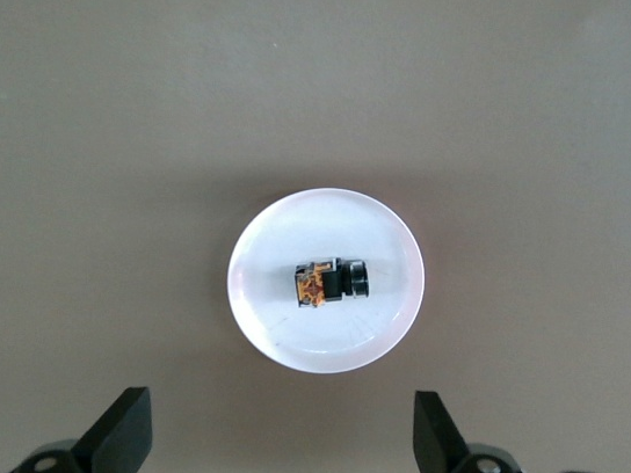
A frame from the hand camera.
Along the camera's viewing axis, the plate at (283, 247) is 42.8 cm out.
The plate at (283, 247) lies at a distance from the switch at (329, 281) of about 5.6 cm.
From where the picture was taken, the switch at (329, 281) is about 41.0 cm away.
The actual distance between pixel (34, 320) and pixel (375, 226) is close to 34.7 cm.
